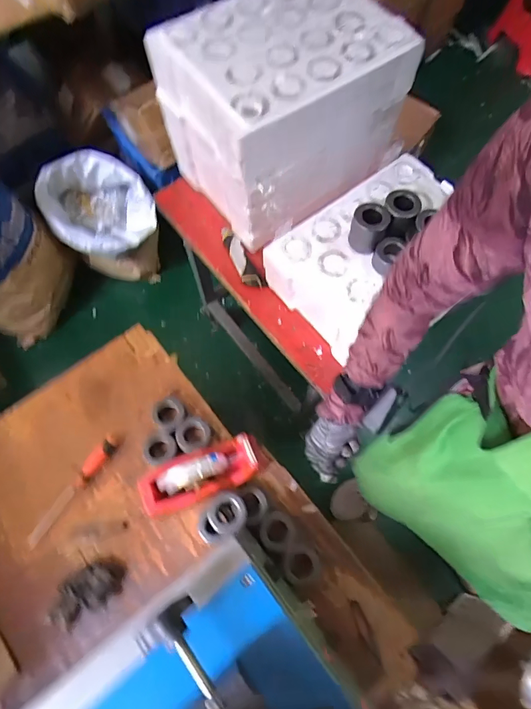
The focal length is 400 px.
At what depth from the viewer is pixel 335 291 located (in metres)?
0.715

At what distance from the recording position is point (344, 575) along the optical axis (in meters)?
0.655

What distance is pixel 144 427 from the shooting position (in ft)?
2.530

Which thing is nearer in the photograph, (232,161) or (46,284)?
(232,161)

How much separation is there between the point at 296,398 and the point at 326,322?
0.518 m

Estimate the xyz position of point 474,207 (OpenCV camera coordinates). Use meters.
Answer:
(0.145, -0.102, 0.273)

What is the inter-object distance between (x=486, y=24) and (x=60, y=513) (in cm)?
263.1

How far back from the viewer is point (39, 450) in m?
0.765

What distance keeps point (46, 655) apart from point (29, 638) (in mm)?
41

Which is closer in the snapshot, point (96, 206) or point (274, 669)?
point (274, 669)

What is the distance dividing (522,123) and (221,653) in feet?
1.854

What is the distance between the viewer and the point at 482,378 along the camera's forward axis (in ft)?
1.554

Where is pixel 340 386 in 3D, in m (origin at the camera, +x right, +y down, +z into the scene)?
(0.104, 0.044, 0.550)

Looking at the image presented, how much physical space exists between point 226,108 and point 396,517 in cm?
81.7

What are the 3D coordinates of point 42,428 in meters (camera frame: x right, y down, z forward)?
(-0.419, 0.140, 0.768)

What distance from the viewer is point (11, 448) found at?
0.760m

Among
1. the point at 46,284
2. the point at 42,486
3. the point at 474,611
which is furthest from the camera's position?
the point at 46,284

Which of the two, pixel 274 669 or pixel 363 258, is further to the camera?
pixel 363 258

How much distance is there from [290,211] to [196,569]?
63.0 centimetres

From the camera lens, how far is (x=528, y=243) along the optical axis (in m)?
0.252

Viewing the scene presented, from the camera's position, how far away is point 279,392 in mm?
1240

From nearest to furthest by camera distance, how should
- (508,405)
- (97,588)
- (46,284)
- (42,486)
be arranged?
(508,405) < (97,588) < (42,486) < (46,284)

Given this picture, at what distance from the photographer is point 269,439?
1.339 m
